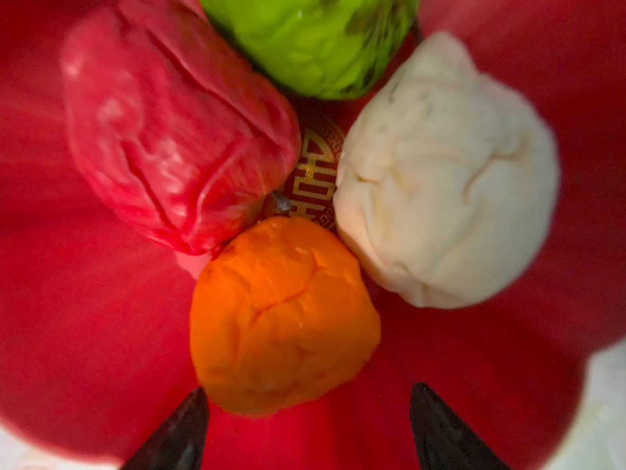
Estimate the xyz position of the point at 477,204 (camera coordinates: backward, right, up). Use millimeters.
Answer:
(-67, 40, 7)

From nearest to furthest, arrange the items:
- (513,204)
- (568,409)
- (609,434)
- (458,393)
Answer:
(513,204) → (568,409) → (458,393) → (609,434)

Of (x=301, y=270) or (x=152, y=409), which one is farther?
(x=152, y=409)

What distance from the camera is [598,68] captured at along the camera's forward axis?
0.090 metres

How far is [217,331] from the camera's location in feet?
0.236

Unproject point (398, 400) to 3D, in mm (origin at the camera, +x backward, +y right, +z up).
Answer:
(-117, 37, -68)

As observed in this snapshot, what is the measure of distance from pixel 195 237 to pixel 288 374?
45 millimetres

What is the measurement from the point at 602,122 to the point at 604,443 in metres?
0.162

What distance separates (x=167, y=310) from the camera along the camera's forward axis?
12.6 centimetres

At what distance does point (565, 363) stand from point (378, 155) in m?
0.092

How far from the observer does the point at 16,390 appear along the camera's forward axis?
9.2 cm

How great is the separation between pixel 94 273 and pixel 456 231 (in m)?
0.138

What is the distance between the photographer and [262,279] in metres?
0.074

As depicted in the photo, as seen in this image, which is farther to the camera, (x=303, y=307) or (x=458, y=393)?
(x=458, y=393)

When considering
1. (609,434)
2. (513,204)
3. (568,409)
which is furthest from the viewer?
(609,434)

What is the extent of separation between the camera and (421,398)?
0.273ft

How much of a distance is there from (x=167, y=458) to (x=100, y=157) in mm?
71

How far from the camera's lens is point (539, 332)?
0.101 meters

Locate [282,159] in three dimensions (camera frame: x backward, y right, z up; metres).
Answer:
(-0.084, -0.009, 0.021)

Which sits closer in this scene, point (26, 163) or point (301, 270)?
point (301, 270)

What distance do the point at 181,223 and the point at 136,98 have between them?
3.0 cm

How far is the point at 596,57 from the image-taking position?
0.090 m

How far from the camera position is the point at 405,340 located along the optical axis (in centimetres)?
12.8
